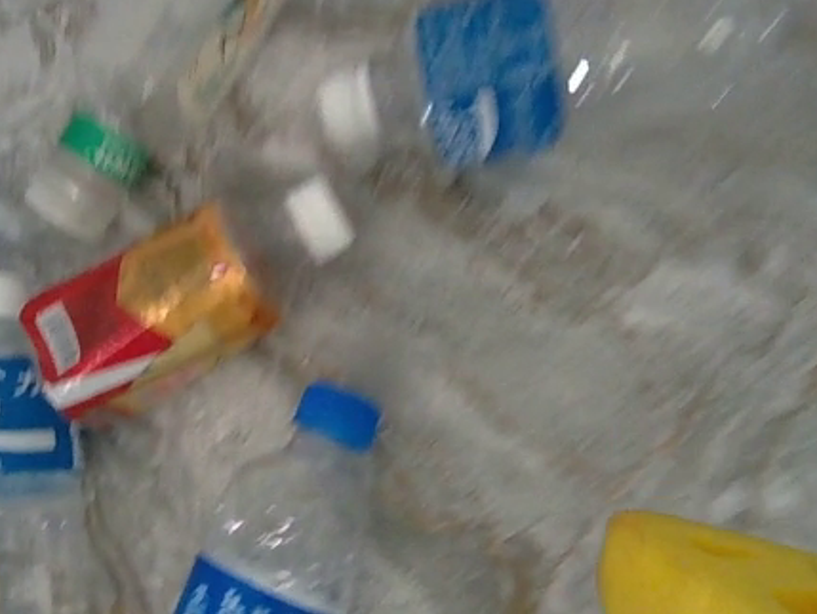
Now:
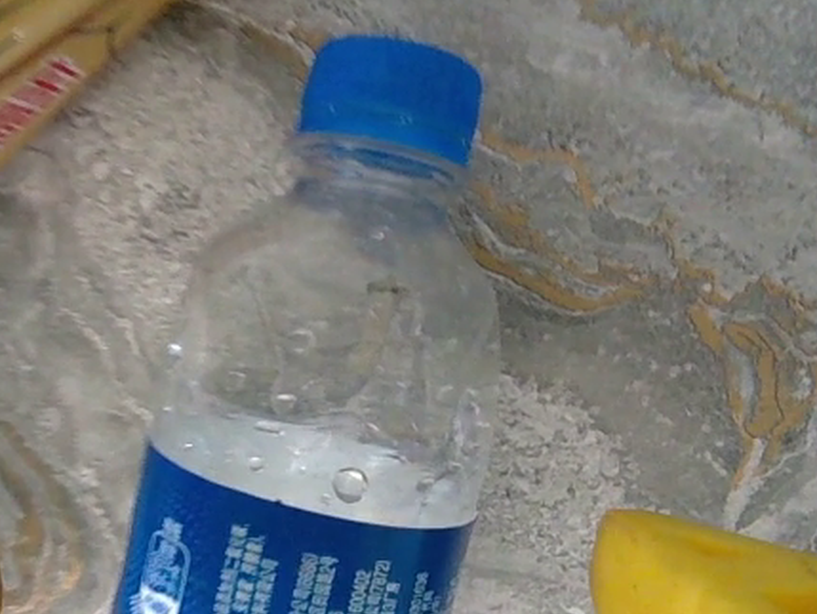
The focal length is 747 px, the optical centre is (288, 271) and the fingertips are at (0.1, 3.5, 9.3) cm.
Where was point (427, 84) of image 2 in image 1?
[352, 412]
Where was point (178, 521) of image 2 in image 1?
[206, 584]
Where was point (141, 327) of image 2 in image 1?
[204, 501]
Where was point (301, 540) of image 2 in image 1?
[256, 600]
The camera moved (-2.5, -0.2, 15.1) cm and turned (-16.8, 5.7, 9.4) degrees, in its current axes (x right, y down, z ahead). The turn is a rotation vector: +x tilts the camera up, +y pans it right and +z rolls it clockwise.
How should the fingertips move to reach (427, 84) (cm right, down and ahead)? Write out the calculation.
Match in image 1: (352, 412)
Lens distortion: small
Without the rotation = (352, 412) rotated by (16.8, -5.7, -9.4) degrees = (281, 186)
Shift in x = 281 − 427 = -146 px
Pixels from centre = 281 − 288 = -7 px
Depth = (focal length × move right − pixels from centre × move ahead) ÷ shift = (747 × (-2.5) − (-7) × 15.1) ÷ (-146) = (-1867.5 − (-105.7)) ÷ (-146) = -1761.8 ÷ (-146) = 12.1 cm
Right of the camera = (x − centre x) × depth ÷ focal length = (427 − 288) × 12.1 ÷ 747 = 2.3 cm
Down from the camera = (y − centre y) × depth ÷ focal length = (84 − 271) × 12.1 ÷ 747 = -3.0 cm
Offset = (right, down, depth) − fingertips = (2.3, -3.0, 12.1) − (0.1, 3.5, 9.3) = (2.2, -6.5, 2.8) cm
Between the fingers? no
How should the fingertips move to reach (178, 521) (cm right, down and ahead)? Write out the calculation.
Match in image 1: (206, 584)
Lens distortion: small
Without the rotation = (206, 584) rotated by (16.8, -5.7, -9.4) degrees = (171, 366)
Shift in y = 366 − 521 = -155 px
Pixels from centre = 366 − 271 = 95 px
Depth = (focal length × move down − pixels from centre × move ahead) ÷ shift = (747 × (-0.2) − 95 × 15.1) ÷ (-155) = (-149.4 − 1434.5) ÷ (-155) = -1583.9 ÷ (-155) = 10.2 cm
Right of the camera = (x − centre x) × depth ÷ focal length = (178 − 288) × 10.2 ÷ 747 = -1.5 cm
Down from the camera = (y − centre y) × depth ÷ focal length = (521 − 271) × 10.2 ÷ 747 = 3.4 cm
Offset = (right, down, depth) − fingertips = (-1.5, 3.4, 10.2) − (0.1, 3.5, 9.3) = (-1.6, -0.1, 0.9) cm
Between the fingers? maybe
